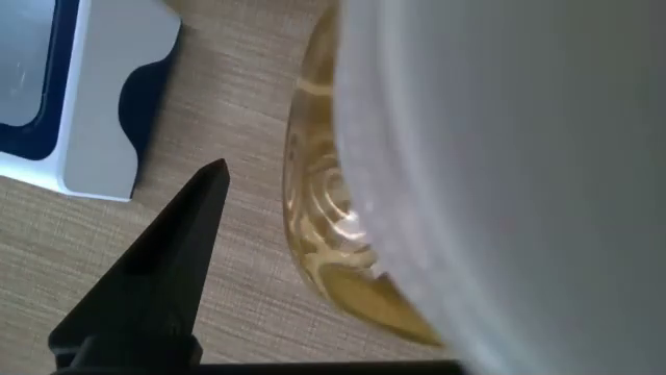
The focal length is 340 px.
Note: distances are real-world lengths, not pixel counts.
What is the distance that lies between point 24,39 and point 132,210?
9.6cm

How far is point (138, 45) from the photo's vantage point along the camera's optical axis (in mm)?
159

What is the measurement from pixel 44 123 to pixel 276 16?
129mm

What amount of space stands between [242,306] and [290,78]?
0.441 feet

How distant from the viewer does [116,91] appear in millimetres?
154

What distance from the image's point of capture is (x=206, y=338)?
0.638 feet

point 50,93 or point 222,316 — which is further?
point 222,316

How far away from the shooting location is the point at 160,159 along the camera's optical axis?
7.83 inches

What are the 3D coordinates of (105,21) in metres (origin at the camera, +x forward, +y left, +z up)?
(0.140, 0.094, 0.068)

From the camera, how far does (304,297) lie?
0.192 metres

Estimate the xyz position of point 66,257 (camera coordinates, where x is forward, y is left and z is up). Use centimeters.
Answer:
(20.1, 16.0, -4.4)

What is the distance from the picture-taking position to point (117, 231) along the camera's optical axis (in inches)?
7.86

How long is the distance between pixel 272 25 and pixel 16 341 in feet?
0.795

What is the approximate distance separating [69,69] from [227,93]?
0.078m

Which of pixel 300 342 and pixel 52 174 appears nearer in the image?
pixel 52 174

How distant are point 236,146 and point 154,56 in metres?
0.061

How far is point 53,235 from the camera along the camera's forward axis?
0.663ft

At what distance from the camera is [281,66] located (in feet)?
0.649

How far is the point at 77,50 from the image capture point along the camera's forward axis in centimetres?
13.4

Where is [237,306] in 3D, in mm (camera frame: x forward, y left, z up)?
(194, 54, -70)
